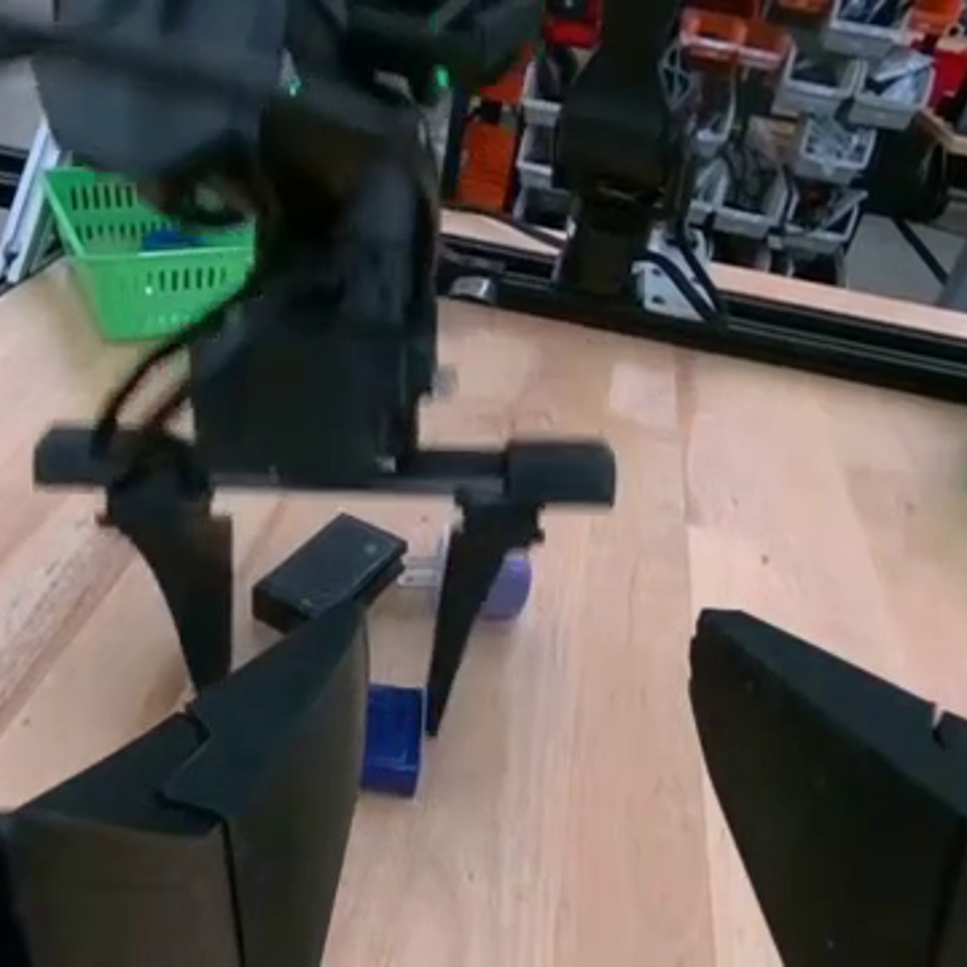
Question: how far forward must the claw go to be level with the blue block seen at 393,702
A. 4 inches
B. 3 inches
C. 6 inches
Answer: C. 6 inches

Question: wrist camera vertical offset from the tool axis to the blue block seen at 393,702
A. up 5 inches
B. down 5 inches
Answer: B. down 5 inches

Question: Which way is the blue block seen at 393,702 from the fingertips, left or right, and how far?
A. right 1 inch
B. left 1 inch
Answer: B. left 1 inch

